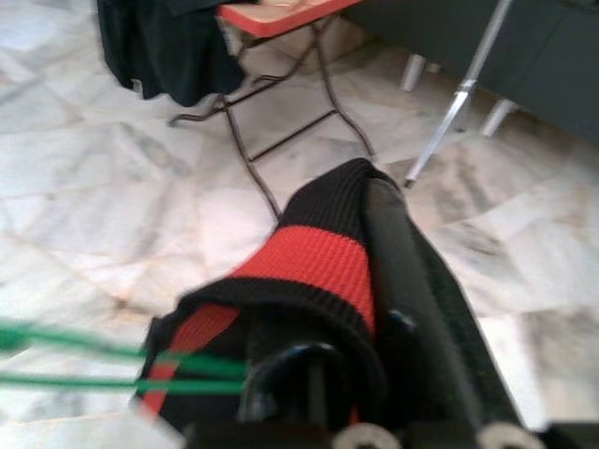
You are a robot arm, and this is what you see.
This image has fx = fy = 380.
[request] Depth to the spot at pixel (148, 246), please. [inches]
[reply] Measured from the camera, the spot at pixel (148, 246) is 42.1 in away.
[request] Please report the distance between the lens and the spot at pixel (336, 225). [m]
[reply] In this image, the depth of the spot at pixel (336, 225) is roughly 0.079 m.
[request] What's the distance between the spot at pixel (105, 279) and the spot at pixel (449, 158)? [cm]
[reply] The distance of the spot at pixel (105, 279) from the spot at pixel (449, 158) is about 122.9 cm.
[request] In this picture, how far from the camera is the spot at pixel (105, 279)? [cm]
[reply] The distance from the camera to the spot at pixel (105, 279) is 100.6 cm.
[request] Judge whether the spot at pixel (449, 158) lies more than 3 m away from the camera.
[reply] No
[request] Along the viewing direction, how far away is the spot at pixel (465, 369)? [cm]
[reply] From the lens, the spot at pixel (465, 369) is about 7.3 cm away.
